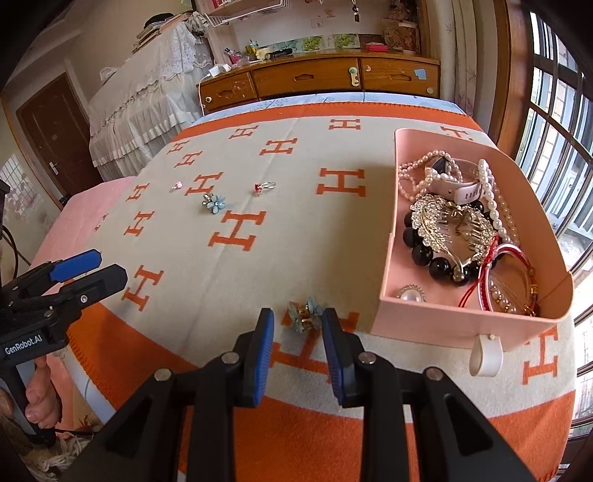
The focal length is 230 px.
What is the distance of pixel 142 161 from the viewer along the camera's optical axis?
1.261 meters

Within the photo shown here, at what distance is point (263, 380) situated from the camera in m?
0.077

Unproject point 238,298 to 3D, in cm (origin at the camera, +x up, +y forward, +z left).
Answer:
(-3.1, 15.6, 4.2)

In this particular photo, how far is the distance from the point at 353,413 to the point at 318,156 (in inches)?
9.78

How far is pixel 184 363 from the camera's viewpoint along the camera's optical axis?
133mm

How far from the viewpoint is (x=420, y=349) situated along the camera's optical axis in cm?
11.0

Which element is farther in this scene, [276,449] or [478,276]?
[478,276]

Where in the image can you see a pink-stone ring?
(176,186)

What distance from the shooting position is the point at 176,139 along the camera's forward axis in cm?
44.0

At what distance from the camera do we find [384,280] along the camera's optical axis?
0.290 ft

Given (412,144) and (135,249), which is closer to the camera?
(412,144)

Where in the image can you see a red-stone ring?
(264, 187)

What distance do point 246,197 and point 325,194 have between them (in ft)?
0.267

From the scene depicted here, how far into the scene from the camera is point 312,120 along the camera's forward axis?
1.042ft

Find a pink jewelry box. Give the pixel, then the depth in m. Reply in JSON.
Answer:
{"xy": [459, 319], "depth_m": 0.078}

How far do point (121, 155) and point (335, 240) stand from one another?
1.910m

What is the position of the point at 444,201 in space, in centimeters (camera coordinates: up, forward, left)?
(4.2, 14.5, -11.4)

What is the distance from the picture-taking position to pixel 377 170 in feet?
0.691

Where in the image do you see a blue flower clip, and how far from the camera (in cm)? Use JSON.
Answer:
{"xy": [305, 314], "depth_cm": 13.7}

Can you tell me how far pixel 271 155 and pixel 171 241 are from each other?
161 millimetres
